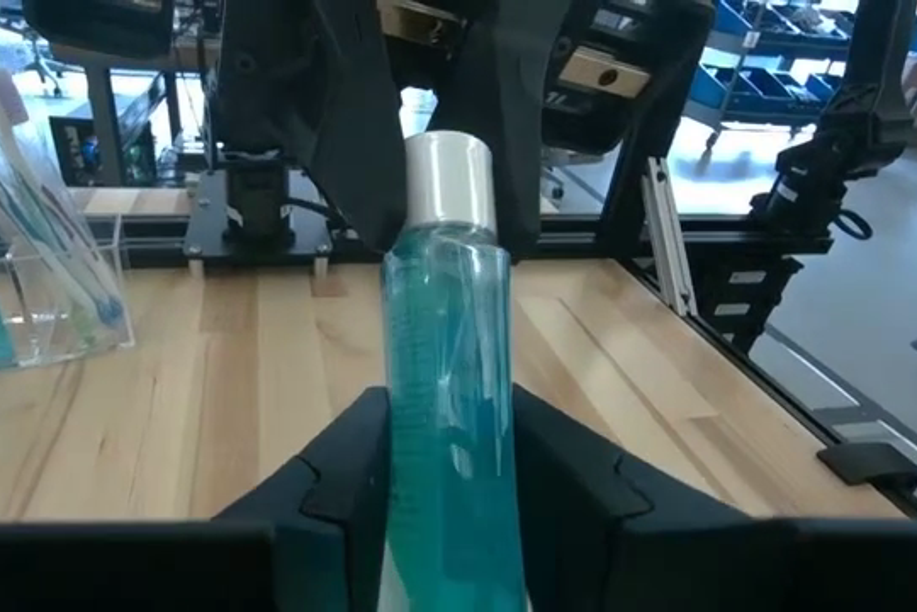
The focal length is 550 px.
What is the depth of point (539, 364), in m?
0.41
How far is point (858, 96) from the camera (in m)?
0.54
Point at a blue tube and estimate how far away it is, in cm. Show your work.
Pixel: (447, 391)
Edge pixels: (386, 376), (512, 369)
Apparent size = √((512 − 386)² + (376 − 369)²) = 126 px
True size ≈ 2.2 cm
Depth = focal length × true size ÷ apparent size = 550 × 2.2 ÷ 126 = 9.6 cm
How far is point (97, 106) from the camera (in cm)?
165.0
